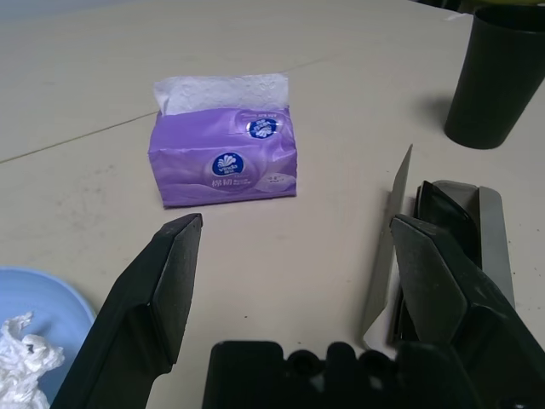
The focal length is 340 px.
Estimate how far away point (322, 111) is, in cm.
41.0
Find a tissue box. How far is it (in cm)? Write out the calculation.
Location: (213, 155)
Endpoints: (150, 145), (292, 131)
Apparent size = sqrt((292 - 150)^2 + (145 - 131)^2) = 143 px
True size ≈ 11.2 cm
Depth = focal length * true size / apparent size = 340 * 11.2 / 143 = 26.6 cm
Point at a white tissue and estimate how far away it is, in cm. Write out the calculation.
Location: (264, 93)
Endpoints: (155, 96), (287, 92)
Apparent size = sqrt((287 - 155)^2 + (96 - 92)^2) = 132 px
True size ≈ 11.1 cm
Depth = focal length * true size / apparent size = 340 * 11.1 / 132 = 28.6 cm
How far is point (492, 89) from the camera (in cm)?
29.9
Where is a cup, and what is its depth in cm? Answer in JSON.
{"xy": [502, 74], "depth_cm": 28.7}
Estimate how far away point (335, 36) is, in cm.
60.1
